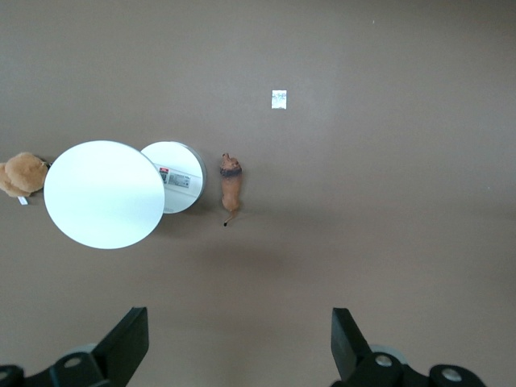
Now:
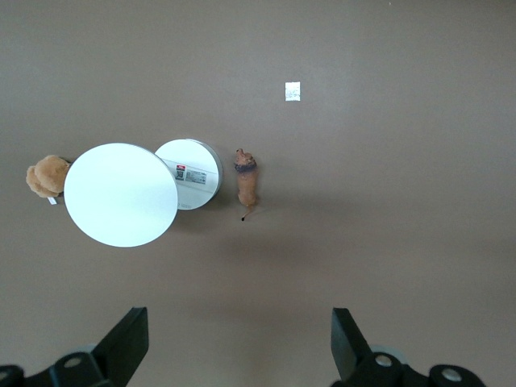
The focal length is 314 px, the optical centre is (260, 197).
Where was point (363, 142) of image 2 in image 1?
[345, 151]
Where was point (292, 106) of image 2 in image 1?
[278, 113]
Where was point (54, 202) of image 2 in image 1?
[25, 202]
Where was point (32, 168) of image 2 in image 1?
[2, 165]
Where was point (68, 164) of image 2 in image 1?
[44, 162]
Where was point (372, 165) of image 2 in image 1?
[354, 174]
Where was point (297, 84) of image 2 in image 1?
[284, 92]
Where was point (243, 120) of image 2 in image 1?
[228, 125]
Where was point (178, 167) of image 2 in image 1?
[161, 169]
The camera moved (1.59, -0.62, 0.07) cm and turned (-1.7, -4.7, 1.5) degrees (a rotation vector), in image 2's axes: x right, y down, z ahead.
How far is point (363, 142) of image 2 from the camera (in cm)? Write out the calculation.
Match in image 1: (345, 151)
Lens distortion: small
With the camera's turn undone = (345, 151) rotated by (1.7, 4.7, -1.5) degrees = (372, 137)
Disparity in x = 372 - 363 = 9 px, too small to triangulate
Depth ~ 51.7 cm
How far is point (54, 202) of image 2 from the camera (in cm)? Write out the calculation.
Match in image 1: (25, 202)
Lens distortion: small
With the camera's turn undone = (25, 202) rotated by (1.7, 4.7, -1.5) degrees = (63, 198)
Disparity in x = 63 - 54 = 9 px, too small to triangulate
Depth ~ 57.1 cm
